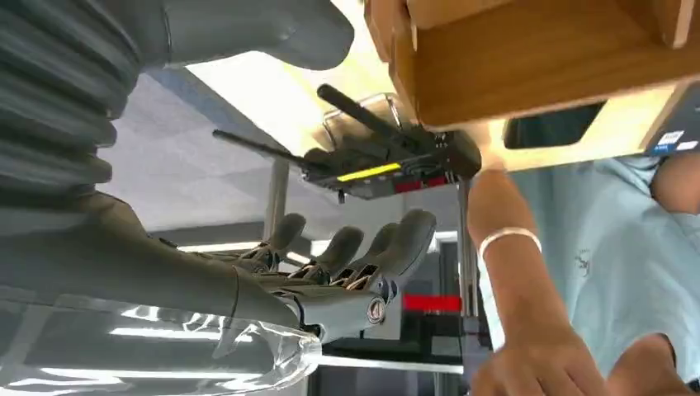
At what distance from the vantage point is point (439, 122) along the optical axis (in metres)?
0.166

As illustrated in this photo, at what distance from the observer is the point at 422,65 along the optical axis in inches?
7.18

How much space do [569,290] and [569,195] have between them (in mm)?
168

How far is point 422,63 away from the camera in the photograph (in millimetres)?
183

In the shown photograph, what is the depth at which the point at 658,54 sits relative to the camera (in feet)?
0.428

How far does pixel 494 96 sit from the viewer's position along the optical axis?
0.518ft

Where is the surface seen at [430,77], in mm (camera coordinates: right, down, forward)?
(40, -62, 178)

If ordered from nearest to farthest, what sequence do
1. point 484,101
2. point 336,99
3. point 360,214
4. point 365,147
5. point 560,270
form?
point 484,101 → point 336,99 → point 365,147 → point 560,270 → point 360,214

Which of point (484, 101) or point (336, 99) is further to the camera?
point (336, 99)

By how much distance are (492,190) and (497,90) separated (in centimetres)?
31.8

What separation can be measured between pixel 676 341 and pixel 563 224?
218 millimetres

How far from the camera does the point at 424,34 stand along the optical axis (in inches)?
7.41

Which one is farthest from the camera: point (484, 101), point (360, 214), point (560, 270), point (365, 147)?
point (360, 214)

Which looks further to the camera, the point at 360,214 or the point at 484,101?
the point at 360,214

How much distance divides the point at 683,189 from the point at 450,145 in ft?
1.816

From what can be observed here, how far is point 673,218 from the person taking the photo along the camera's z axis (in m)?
0.635

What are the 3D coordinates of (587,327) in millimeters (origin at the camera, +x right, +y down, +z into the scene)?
(365, 197, 545)

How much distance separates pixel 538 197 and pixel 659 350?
11.04 inches

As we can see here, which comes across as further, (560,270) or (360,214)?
(360,214)

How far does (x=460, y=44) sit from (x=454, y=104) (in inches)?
1.35

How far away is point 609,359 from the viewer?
0.518 m

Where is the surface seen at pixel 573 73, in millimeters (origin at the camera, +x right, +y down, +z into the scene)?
(91, -52, 144)

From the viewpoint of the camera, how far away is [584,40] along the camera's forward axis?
146mm
